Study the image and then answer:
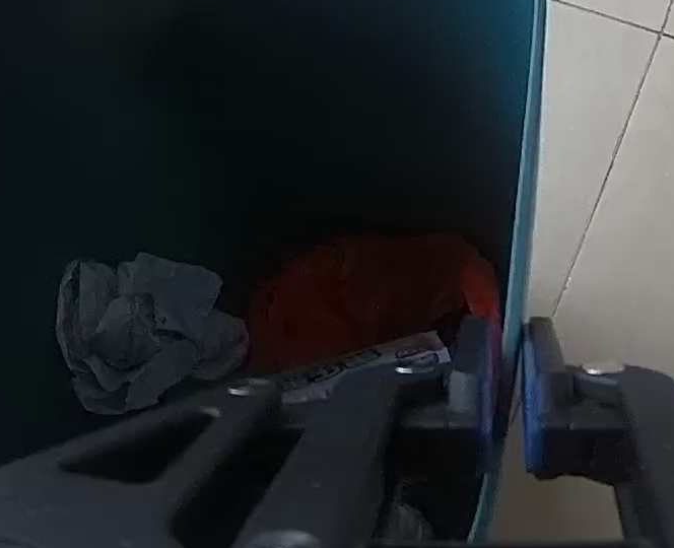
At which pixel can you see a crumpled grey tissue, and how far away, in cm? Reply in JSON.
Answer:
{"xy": [145, 342], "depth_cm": 36.2}

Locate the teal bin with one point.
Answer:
[514, 175]

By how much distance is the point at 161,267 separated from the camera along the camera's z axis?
374 mm

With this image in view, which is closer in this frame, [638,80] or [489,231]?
[489,231]

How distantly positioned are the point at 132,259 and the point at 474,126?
0.622ft

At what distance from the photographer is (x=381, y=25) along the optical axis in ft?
0.779

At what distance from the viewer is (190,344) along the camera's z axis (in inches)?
14.96

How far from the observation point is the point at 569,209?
1.460ft

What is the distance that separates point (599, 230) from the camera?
436 millimetres

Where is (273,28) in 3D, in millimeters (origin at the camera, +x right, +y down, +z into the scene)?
(-24, -83, 253)

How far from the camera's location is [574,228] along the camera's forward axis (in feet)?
1.445

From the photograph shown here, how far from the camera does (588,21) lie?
1.599 feet

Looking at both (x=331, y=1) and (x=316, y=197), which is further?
(x=316, y=197)

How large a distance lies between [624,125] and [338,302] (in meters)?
0.220

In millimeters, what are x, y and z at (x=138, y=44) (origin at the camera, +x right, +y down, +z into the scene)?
(-77, -82, 267)

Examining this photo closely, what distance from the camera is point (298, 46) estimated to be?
0.260 meters

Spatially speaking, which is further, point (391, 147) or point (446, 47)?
point (391, 147)

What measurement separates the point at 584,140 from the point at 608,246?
7.4 centimetres

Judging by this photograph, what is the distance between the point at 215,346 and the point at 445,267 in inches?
4.92
